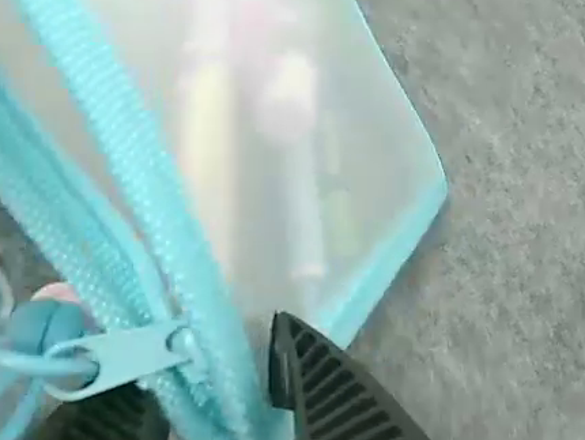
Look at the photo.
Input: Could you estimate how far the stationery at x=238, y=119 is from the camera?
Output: 9.2 in
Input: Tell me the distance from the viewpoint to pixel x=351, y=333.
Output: 8.6 in
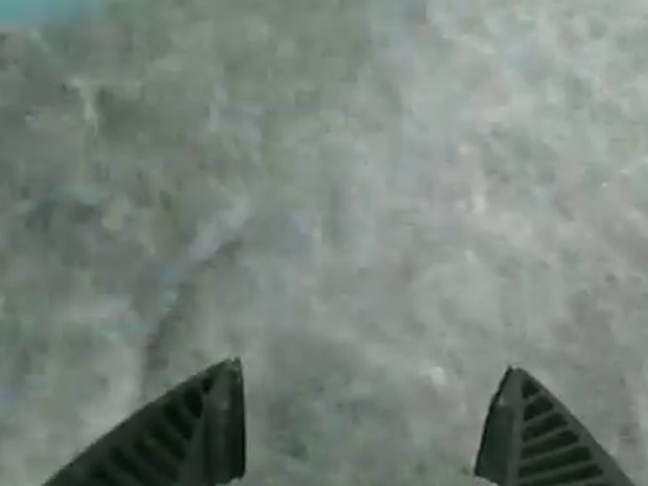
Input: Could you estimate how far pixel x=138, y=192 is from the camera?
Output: 6.0 in
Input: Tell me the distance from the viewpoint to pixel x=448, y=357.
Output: 6.0 in
